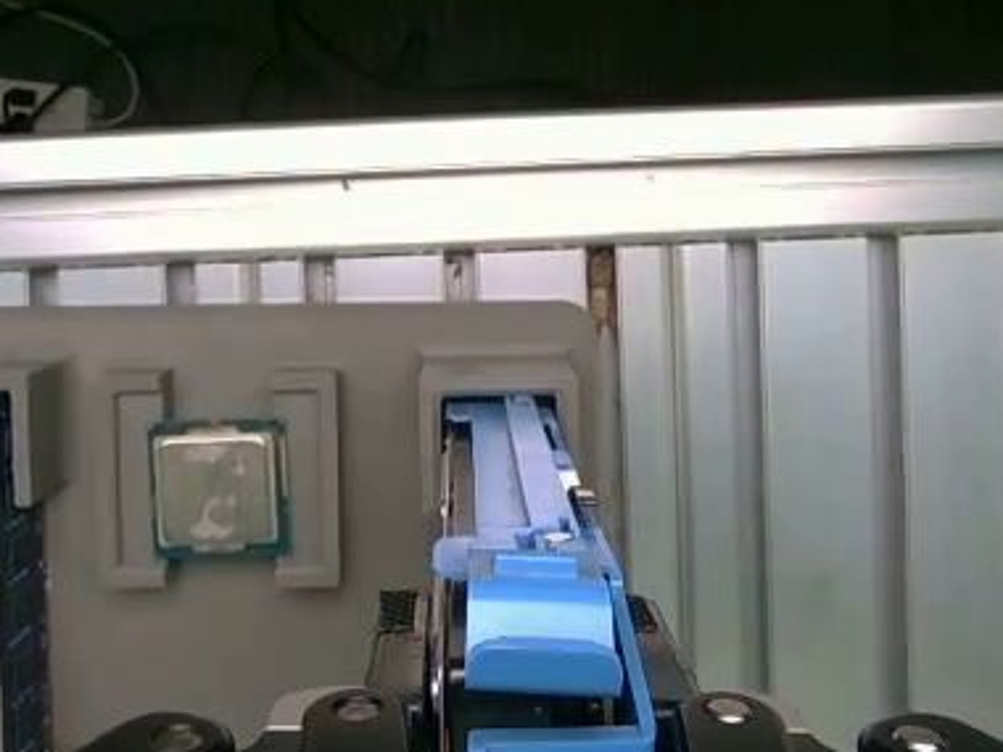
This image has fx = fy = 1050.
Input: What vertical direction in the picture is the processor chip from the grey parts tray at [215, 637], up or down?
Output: up
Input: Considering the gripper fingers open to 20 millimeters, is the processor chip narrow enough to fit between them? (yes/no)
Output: no
